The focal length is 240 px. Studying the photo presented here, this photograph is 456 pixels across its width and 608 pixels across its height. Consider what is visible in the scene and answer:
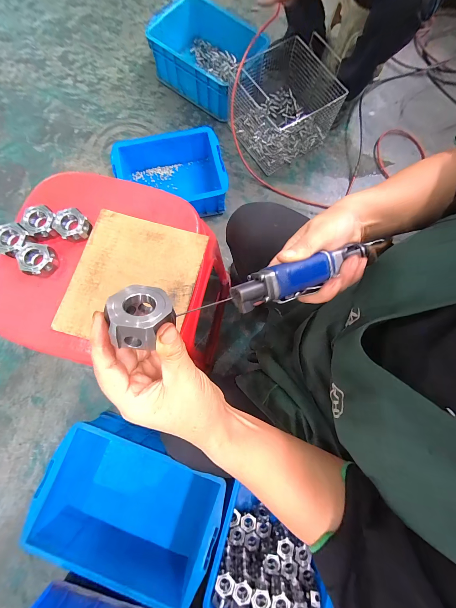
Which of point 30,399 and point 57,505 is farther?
point 30,399

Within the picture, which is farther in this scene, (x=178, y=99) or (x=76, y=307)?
(x=178, y=99)

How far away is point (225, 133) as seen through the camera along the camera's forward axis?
40.82 inches

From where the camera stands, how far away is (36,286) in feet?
1.159

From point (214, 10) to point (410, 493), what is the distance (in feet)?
5.019

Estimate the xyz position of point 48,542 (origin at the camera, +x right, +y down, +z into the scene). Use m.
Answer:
(-0.458, 0.607, 0.610)

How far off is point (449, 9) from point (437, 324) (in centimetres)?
176.0

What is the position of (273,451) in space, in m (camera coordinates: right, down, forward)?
(0.043, 0.140, 0.227)

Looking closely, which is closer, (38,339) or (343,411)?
(343,411)

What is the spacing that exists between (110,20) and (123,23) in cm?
7.3

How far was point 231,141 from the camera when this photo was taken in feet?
3.353

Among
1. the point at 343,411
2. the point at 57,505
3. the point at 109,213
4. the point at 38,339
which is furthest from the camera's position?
the point at 57,505

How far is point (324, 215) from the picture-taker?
244 millimetres

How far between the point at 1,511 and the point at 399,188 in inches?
50.11

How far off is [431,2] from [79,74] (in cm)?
130.3

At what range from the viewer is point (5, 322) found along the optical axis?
0.340 meters

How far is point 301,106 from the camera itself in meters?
0.991

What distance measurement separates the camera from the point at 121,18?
3.865 ft

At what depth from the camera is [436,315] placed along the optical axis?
18.7 cm

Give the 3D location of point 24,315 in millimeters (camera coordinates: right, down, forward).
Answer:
(-291, 17, 342)

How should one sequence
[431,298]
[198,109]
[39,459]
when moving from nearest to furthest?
[431,298] → [39,459] → [198,109]

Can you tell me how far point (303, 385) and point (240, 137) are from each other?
104.9cm

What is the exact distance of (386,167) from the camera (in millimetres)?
997
